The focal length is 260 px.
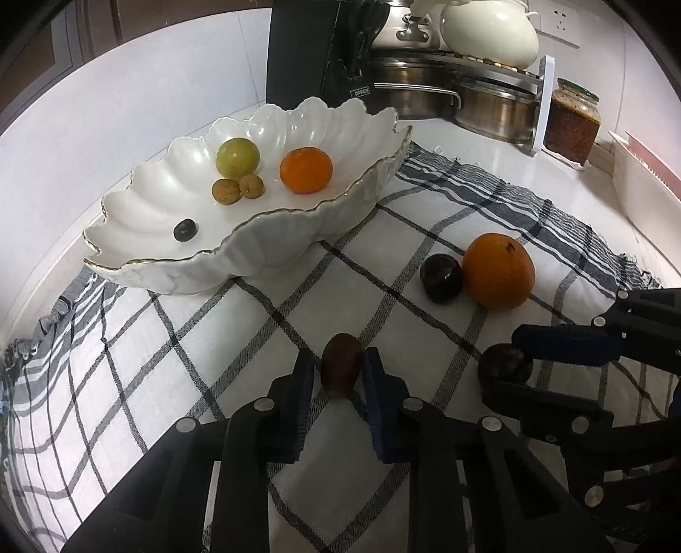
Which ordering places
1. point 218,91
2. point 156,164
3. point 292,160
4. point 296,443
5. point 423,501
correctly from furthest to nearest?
point 218,91
point 156,164
point 292,160
point 296,443
point 423,501

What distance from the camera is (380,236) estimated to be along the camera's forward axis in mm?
184

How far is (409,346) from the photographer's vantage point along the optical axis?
0.430 feet

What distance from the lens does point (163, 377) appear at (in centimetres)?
13.2

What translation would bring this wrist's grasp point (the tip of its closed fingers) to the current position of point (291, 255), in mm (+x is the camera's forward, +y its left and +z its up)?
(6, 24, 53)

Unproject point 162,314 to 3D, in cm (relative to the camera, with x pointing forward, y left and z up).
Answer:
(16.2, 12.9, -1.9)

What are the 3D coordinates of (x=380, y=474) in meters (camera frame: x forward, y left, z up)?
(0.093, -0.019, -0.082)

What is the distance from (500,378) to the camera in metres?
0.096

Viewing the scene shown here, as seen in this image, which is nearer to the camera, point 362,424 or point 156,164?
point 362,424

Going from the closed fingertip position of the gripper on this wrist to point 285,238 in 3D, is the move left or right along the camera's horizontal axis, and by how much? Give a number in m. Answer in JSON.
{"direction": "left", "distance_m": 0.023}

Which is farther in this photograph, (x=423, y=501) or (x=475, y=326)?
(x=475, y=326)

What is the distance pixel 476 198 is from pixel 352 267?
142 millimetres

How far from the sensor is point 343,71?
0.230 m

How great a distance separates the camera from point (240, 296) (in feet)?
0.539

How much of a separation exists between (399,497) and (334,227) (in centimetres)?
13.9

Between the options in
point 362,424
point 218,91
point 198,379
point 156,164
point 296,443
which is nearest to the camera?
point 296,443

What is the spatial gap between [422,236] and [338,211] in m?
0.084

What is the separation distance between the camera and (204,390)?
125 mm

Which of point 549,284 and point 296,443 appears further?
point 549,284

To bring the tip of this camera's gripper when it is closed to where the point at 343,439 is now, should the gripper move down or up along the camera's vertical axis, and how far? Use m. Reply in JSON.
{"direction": "down", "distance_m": 0.034}

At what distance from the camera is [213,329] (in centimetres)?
15.0

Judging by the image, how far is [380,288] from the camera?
156 mm

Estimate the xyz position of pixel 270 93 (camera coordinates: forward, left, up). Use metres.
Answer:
(0.290, 0.097, 0.282)

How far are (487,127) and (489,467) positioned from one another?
0.443m

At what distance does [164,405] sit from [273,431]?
0.101 meters

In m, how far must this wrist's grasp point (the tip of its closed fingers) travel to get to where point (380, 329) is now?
0.028

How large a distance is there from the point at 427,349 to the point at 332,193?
0.147 m
